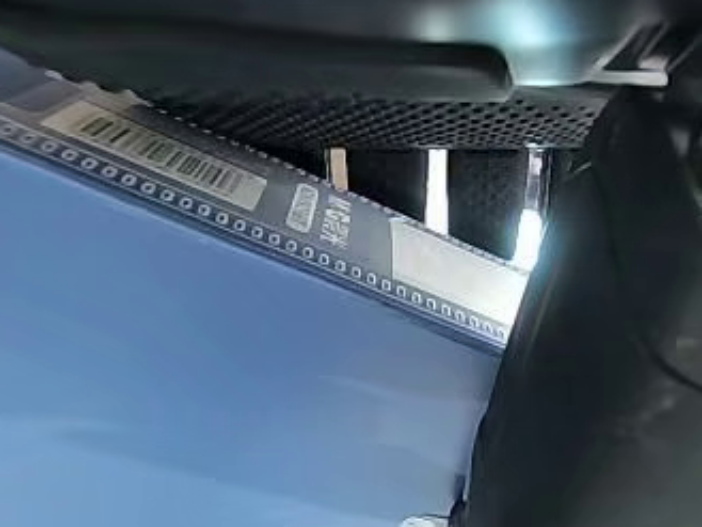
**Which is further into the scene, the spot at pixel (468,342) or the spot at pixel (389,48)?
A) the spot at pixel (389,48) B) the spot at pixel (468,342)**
B

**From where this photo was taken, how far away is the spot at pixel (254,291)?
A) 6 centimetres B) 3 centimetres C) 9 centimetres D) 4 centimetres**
C

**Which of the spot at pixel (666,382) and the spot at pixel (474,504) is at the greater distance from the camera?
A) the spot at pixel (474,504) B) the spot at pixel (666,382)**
A

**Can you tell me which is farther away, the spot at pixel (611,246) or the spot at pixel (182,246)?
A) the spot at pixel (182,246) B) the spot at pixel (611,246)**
A

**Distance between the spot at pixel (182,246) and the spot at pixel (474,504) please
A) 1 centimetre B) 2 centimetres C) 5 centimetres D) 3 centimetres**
C

